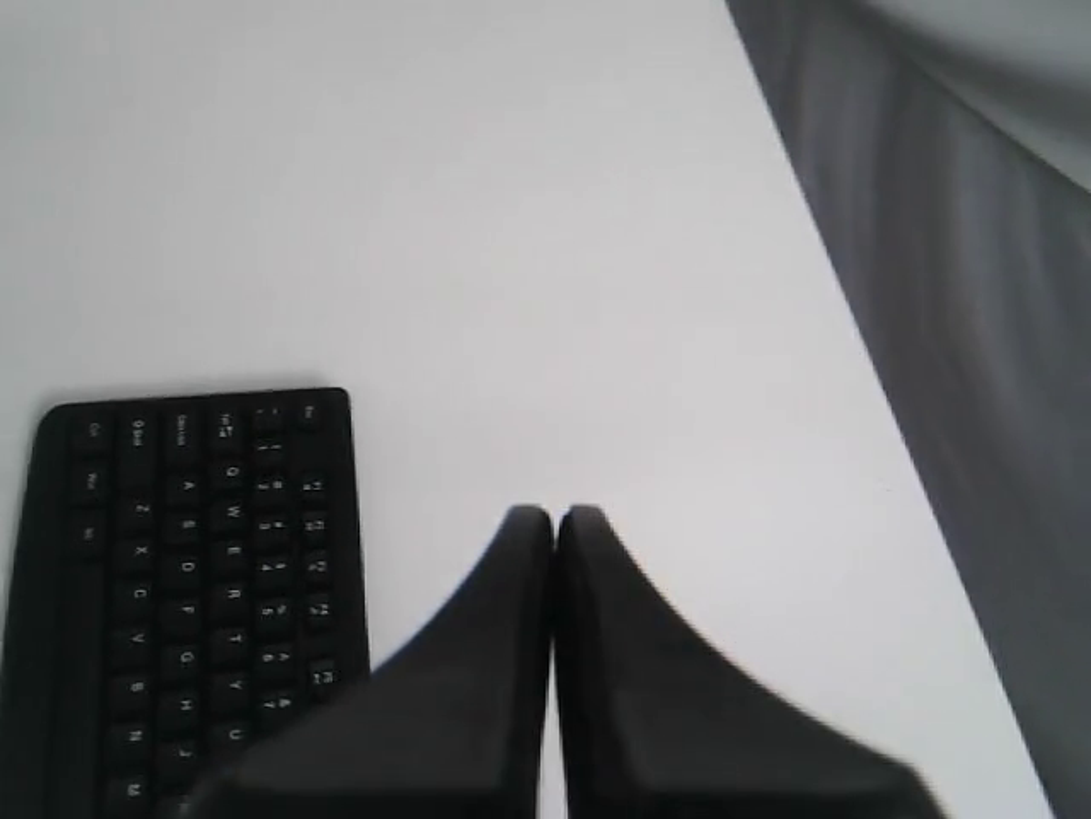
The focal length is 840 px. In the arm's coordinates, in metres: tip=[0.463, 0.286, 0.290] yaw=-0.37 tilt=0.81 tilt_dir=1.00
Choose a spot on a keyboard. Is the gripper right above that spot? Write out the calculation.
Keyboard: pixel (188, 592)
Where the gripper would land: (394, 716)
Offset right in the picture ≈ -0.094 m
Offset up in the picture ≈ 0.047 m
Picture right, in the arm's axes = (cos(yaw), sin(yaw)) = (cos(-0.37), sin(-0.37)) = (0.932, -0.362)
Picture up, in the arm's axes = (-sin(yaw), cos(yaw)) = (0.362, 0.932)
Move = offset right × picture right + offset up × picture up = -0.094 × (0.932, -0.362) + 0.047 × (0.362, 0.932) = (-0.071, 0.078) m
Goal = tip + move = (0.463, 0.286) + (-0.071, 0.078) = (0.392, 0.364) m
Length of the move = √((-0.071)² + 0.078²) = 0.105 m
Lined up (within 0.02 m)? 0.105 ≥ 0.02, so no
